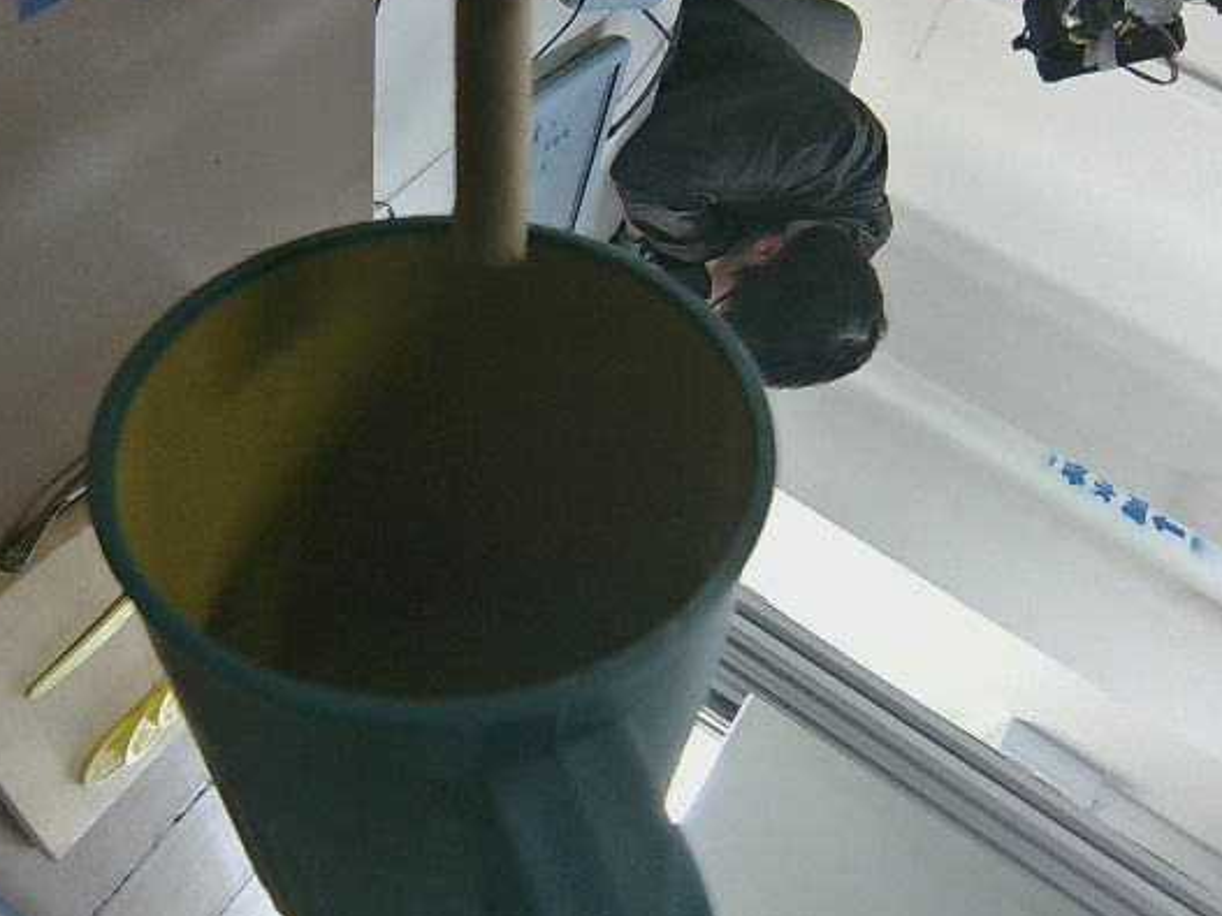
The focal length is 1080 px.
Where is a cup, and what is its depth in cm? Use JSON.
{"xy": [434, 624], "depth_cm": 18.1}
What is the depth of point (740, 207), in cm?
138.9
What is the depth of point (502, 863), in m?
0.097
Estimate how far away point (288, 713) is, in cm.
9.6
